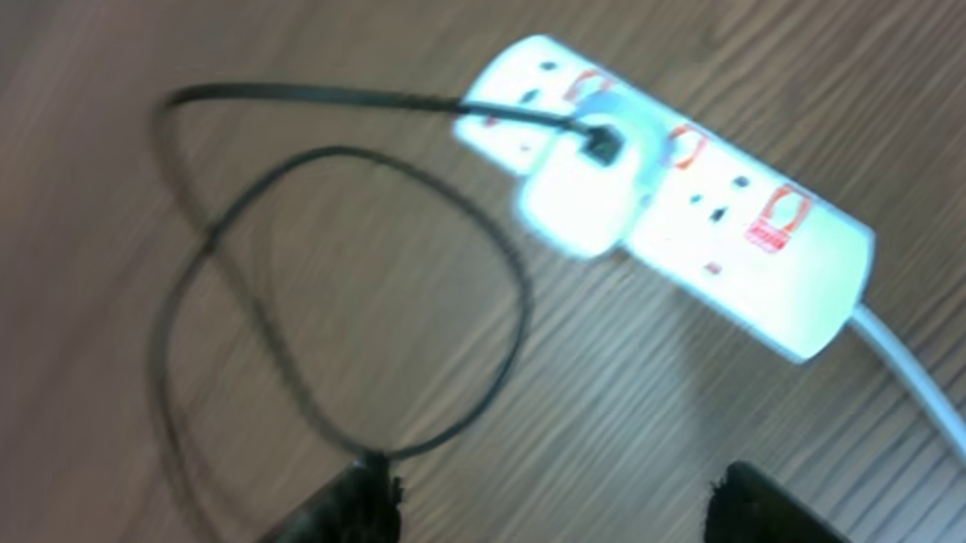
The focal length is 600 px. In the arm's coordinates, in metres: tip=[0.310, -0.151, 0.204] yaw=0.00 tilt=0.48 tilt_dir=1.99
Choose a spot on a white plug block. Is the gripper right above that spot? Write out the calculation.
White plug block: pixel (732, 230)
Spot straight below the gripper: (659, 346)
Error right in the image ≈ 0.035 m
Error up in the image ≈ 0.056 m
Image right, in the arm's axes = (cos(yaw), sin(yaw)) = (cos(0.00), sin(0.00)) = (1.000, 0.000)
Image up, in the arm's axes = (-sin(yaw), cos(yaw)) = (0.000, 1.000)
Move = error right · image right + error up · image up = 0.035 · (1.000, 0.000) + 0.056 · (0.000, 1.000) = (0.035, 0.056) m
New position = tip + move = (0.310, -0.151) + (0.035, 0.056) = (0.345, -0.095) m
Distance to move = √(0.035² + 0.056²) = 0.066 m
Lined up (within 0.02 m)? 0.066 ≥ 0.02, so no
